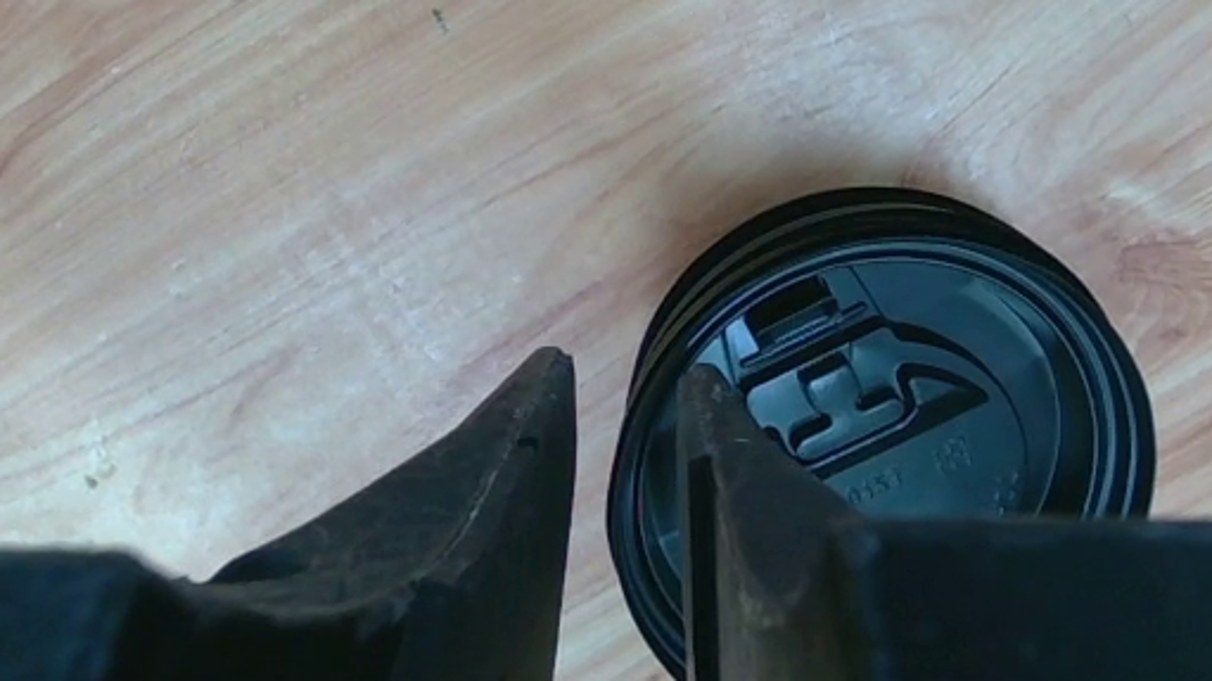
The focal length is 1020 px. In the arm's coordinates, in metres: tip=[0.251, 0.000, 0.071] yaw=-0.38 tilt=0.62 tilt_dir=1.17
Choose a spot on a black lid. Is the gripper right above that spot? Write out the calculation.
Black lid: at (914, 345)
Going straight down, the gripper lands at: (634, 267)
Error right in the picture ≈ 0.049 m
Error up in the picture ≈ -0.004 m
Picture right, in the arm's axes = (cos(yaw), sin(yaw)) = (cos(-0.38), sin(-0.38)) = (0.929, -0.371)
Picture up, in the arm's axes = (-sin(yaw), cos(yaw)) = (0.371, 0.929)
Move = error right * picture right + error up * picture up = 0.049 * (0.929, -0.371) + (-0.004) * (0.371, 0.929) = (0.044, -0.022) m
Target = tip + move = (0.251, 0.000) + (0.044, -0.022) = (0.295, -0.022) m
Length of the move = sqrt(0.044^2 + (-0.022)^2) = 0.049 m
Lined up (within 0.02 m)? 0.049 >= 0.02, so no
